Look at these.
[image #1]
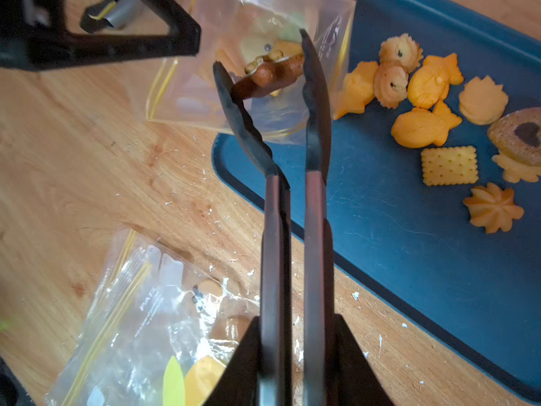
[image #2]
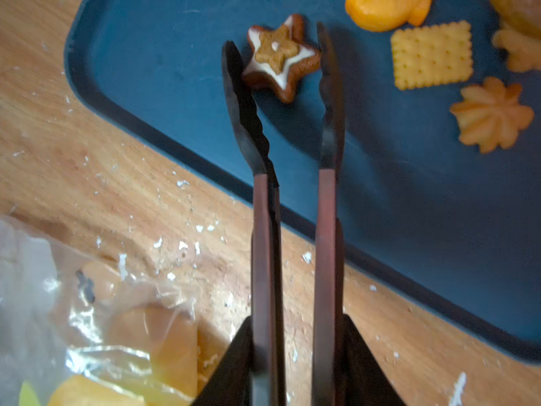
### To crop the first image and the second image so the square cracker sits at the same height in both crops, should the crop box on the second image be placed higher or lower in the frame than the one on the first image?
higher

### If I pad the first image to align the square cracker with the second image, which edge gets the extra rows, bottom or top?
bottom

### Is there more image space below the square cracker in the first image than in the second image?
no

